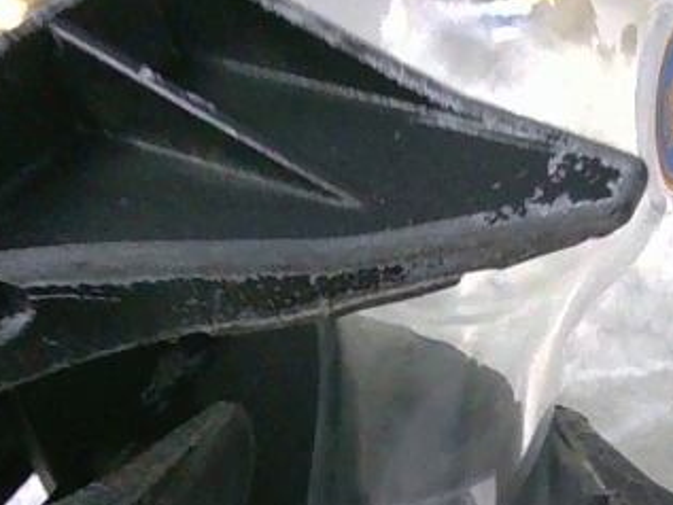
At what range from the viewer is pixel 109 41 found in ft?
0.444

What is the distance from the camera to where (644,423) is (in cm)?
31.3

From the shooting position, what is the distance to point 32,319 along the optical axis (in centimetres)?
10.5

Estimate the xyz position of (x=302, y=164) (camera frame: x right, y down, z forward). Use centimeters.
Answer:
(-0.4, -1.1, 12.3)

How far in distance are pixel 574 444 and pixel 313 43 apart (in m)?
0.068

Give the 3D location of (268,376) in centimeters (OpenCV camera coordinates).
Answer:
(-1.2, 2.3, 17.2)

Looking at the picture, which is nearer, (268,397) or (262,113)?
(262,113)

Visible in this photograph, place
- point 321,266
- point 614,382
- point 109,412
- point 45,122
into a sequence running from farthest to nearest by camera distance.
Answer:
point 614,382
point 109,412
point 45,122
point 321,266

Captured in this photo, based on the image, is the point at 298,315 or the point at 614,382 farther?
the point at 614,382

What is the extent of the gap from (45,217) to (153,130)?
0.020 meters

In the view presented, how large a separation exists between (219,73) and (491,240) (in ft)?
0.174

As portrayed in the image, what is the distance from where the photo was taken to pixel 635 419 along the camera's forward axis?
31.4 cm

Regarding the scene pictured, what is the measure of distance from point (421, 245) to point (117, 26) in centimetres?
5.7

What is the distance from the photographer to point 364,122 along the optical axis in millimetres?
132

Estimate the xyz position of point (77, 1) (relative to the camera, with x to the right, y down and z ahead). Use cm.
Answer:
(-3.4, -3.4, 13.0)

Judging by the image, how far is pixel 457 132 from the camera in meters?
0.128

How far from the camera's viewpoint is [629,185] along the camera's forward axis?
0.119 meters

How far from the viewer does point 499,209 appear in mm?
116

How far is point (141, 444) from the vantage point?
17.4 cm

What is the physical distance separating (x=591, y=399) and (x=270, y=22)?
0.746ft

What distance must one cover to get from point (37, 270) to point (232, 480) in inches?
2.10

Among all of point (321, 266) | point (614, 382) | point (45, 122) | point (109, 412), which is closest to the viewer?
point (321, 266)
